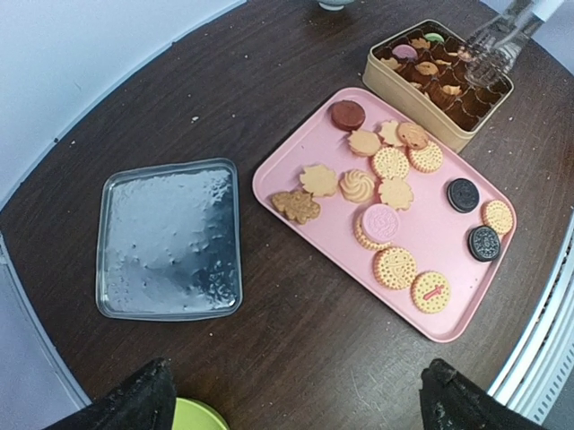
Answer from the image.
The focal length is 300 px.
the tray located at (448, 330) z-depth ... 30.5 cm.
the point at (91, 138) z-depth ... 38.3 cm.
the silver tin lid located at (170, 237) z-depth ... 33.4 cm.
the point at (205, 135) z-depth ... 37.9 cm.
